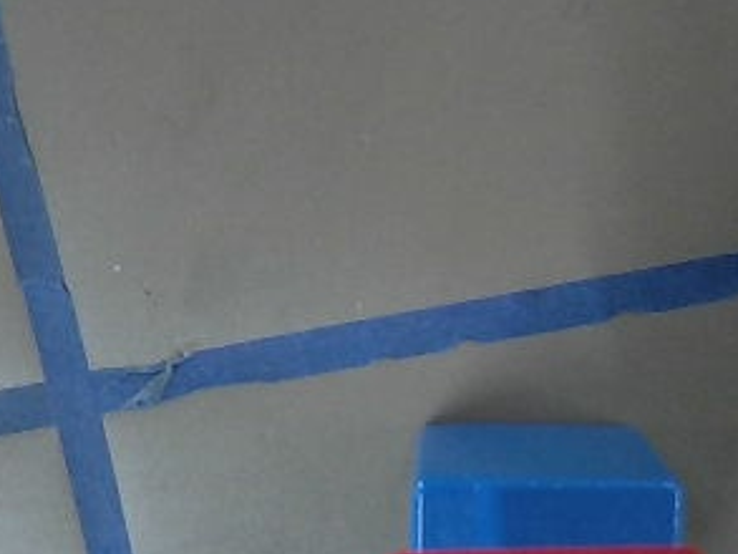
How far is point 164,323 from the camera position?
0.851 feet

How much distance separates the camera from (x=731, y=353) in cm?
25.1

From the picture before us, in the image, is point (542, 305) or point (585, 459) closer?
point (585, 459)

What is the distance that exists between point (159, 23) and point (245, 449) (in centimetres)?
9.2

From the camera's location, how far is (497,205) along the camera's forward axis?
0.828 ft

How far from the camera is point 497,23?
250mm

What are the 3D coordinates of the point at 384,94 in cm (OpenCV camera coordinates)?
(0.3, -3.8, 25.2)

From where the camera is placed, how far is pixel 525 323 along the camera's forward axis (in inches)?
9.99

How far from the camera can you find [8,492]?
26.4 centimetres

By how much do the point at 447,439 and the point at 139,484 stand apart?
0.232 feet

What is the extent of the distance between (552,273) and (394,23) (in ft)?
0.204

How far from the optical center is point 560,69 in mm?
249

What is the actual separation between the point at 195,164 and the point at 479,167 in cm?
6.1

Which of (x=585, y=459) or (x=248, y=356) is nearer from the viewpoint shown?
(x=585, y=459)

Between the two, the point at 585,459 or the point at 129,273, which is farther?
the point at 129,273

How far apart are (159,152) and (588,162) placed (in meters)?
0.091

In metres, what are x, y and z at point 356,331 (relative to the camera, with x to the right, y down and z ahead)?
(-0.003, 0.012, 0.256)

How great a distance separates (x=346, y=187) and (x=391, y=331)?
32 millimetres

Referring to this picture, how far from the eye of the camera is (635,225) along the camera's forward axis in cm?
25.1

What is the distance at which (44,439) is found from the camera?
263 millimetres

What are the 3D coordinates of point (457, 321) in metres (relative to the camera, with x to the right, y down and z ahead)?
(0.019, 0.010, 0.255)
